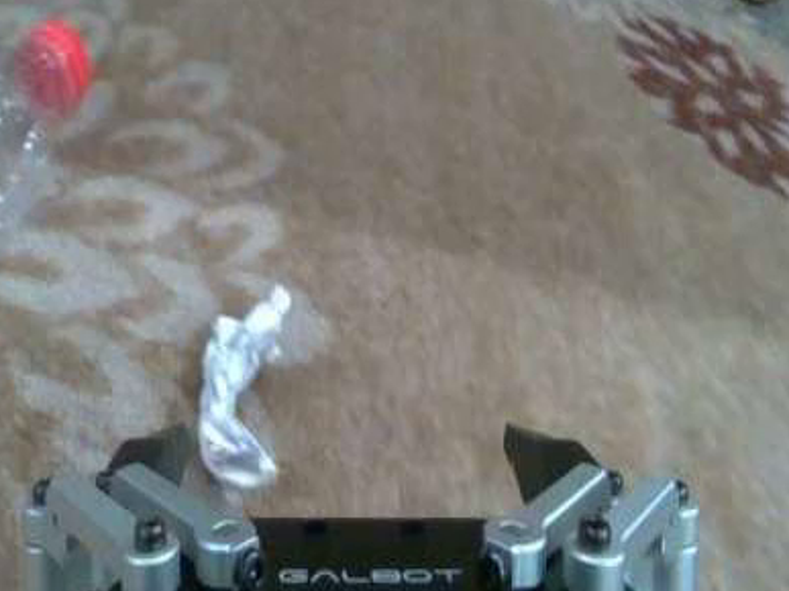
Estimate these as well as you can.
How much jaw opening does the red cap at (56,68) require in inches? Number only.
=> 1.3
